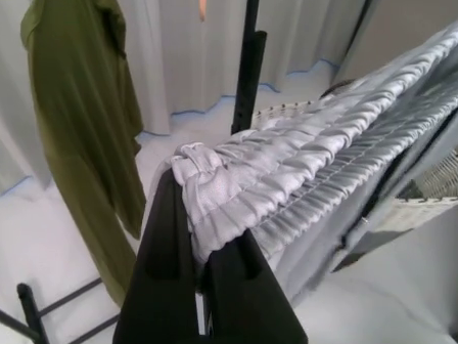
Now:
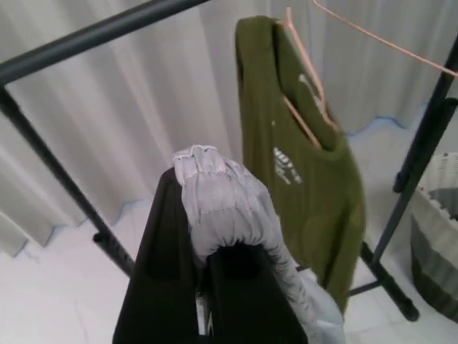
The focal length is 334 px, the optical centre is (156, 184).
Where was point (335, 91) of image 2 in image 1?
[181, 66]
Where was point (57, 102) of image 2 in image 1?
out of view
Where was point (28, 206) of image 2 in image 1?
out of view
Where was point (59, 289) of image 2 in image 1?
out of view
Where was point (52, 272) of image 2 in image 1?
out of view
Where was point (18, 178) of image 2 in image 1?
out of view
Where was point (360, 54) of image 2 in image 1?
[198, 28]
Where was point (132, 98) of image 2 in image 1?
out of view
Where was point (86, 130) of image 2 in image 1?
out of view
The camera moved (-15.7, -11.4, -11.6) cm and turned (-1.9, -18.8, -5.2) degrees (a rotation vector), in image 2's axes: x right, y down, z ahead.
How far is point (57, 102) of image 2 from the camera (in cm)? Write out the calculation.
In image 1: out of view, so can't triangulate
Depth ≈ 116.5 cm
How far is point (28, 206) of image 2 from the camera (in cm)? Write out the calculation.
In image 1: out of view, so can't triangulate
Depth ≈ 153.0 cm
